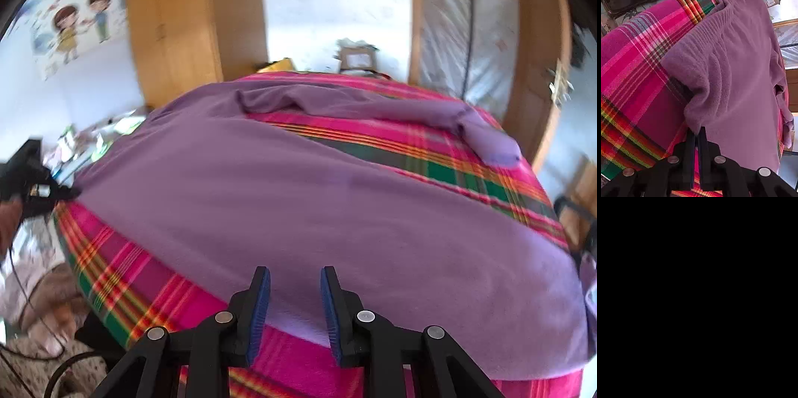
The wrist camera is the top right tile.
Check if pixel [688, 139] is closer to camera than pixel [721, 164]. (yes/no) Answer: no
I'm trying to figure out how much farther back pixel [775, 8] is than pixel [700, 75]. Any idea in centimeters? Round it. Answer: 97 cm
Depth of pixel [662, 178] from the viewer in centimeters? Round it. Answer: 6 cm
Depth reading at pixel [728, 88] in centimeters? Round it. Answer: 15 cm
Depth of pixel [662, 23] from the viewer in centimeters? Round it. Answer: 11 cm
Estimate how far pixel [700, 75] lies from pixel [775, 8] in the physical scene. Report lengths in centimeters. Round it. Answer: 152 cm
